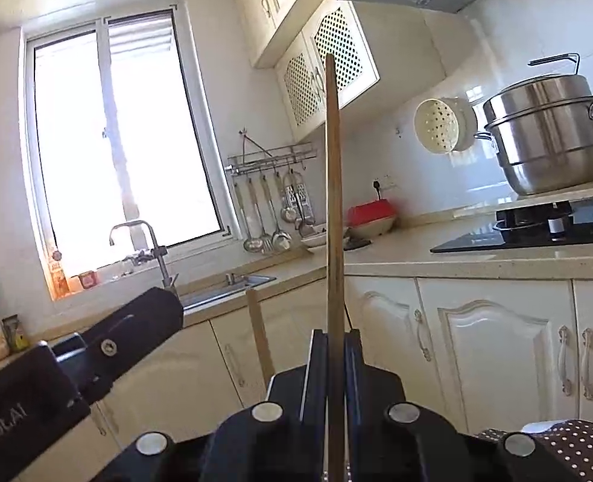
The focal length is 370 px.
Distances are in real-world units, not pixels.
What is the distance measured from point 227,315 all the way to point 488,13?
51.10 inches

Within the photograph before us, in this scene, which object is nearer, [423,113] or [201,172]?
[423,113]

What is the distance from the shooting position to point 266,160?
174.3cm

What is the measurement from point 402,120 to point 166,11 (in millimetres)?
1426

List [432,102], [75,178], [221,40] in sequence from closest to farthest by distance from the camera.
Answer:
[432,102] → [75,178] → [221,40]

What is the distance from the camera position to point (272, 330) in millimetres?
1127

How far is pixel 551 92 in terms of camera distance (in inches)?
23.47

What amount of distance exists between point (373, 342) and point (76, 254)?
1328mm

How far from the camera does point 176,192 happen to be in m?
1.700

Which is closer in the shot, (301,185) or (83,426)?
(83,426)

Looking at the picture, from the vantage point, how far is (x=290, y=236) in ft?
5.742

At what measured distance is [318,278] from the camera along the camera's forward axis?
47.19 inches

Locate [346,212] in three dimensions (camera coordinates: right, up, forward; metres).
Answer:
(0.247, 0.145, 1.836)

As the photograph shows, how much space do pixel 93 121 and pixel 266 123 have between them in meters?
0.874

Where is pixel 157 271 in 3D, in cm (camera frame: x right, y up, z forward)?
(-60.5, -13.0, 153.9)

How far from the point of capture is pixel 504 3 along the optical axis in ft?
2.901

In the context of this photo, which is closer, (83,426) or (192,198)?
(83,426)

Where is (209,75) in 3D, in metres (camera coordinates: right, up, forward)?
(-0.444, 0.815, 1.682)

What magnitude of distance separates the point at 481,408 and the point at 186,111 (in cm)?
176.1

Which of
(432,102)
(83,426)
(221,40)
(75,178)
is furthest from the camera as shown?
(221,40)

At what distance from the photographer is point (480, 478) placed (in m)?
0.059

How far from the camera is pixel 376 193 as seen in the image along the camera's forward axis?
1.867 meters

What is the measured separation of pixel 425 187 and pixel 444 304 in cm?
88.4
